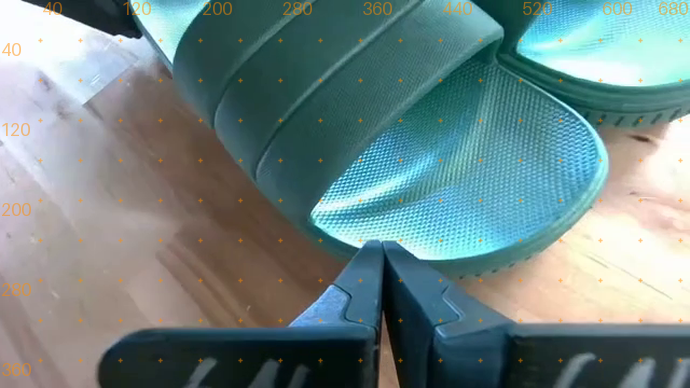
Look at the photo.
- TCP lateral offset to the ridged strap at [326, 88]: Left by 18 mm.
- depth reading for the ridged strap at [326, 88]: 106 mm.
